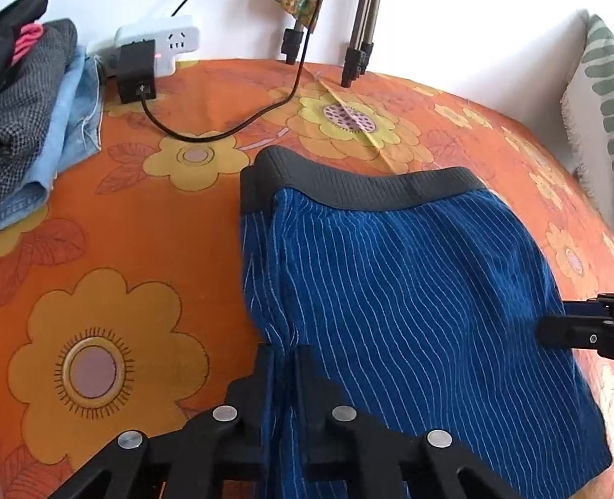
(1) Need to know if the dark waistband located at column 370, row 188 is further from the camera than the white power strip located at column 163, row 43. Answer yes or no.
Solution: no
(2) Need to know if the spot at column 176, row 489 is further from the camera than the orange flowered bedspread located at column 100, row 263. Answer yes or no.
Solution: no
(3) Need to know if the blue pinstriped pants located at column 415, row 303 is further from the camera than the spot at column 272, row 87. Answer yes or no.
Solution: no
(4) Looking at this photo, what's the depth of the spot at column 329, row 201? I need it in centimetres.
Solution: roughly 16.3 centimetres
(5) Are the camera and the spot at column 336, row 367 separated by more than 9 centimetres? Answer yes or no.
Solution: yes
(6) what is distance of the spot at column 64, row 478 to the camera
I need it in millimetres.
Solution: roughly 68 millimetres
